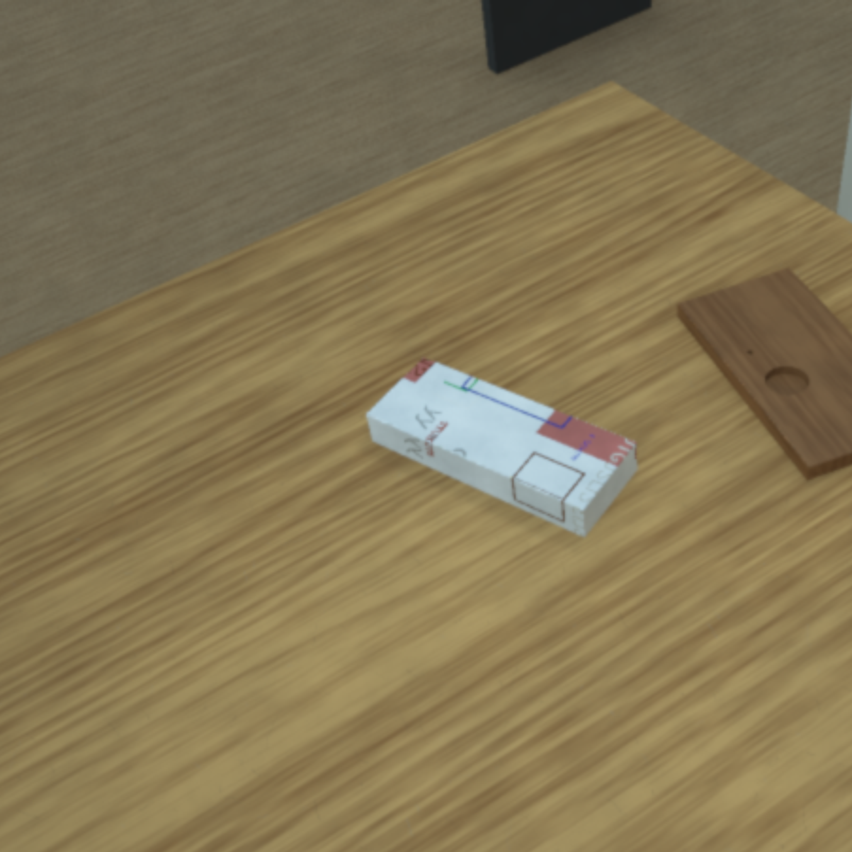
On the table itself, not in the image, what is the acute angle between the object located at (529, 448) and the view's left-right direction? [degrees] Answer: Approx. 37 degrees
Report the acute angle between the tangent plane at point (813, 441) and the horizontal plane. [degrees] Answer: Approx. 0 degrees
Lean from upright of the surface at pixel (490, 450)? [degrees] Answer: Approx. 90 degrees
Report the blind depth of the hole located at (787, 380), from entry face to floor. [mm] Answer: Approx. 7 mm
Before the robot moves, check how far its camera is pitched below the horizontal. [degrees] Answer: Approx. 44 degrees
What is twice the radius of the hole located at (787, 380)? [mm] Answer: Approx. 29 mm
